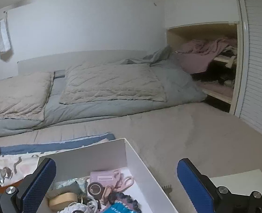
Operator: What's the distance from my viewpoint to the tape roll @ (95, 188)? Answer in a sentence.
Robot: Looking through the camera, the tape roll @ (95, 188) is about 13.1 inches away.
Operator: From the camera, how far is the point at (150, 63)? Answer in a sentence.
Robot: The camera is separated from the point at (150, 63) by 47.6 inches.
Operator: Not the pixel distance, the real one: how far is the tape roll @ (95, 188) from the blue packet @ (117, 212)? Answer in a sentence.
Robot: The actual distance between the tape roll @ (95, 188) and the blue packet @ (117, 212) is close to 3.9 inches.
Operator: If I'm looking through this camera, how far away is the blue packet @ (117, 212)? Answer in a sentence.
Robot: The distance between the lens and the blue packet @ (117, 212) is 10.3 inches.
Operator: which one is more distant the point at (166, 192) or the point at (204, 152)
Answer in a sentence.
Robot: From the camera's viewpoint, the farther of the point at (166, 192) and the point at (204, 152) is the point at (204, 152).
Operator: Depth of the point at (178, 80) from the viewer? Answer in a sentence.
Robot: Along the camera's viewing axis, the point at (178, 80) is 42.2 inches out.
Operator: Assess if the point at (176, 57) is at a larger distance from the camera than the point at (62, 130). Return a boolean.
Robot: True
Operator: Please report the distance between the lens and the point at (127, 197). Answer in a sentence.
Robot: In this image, the depth of the point at (127, 197) is roughly 12.7 inches.
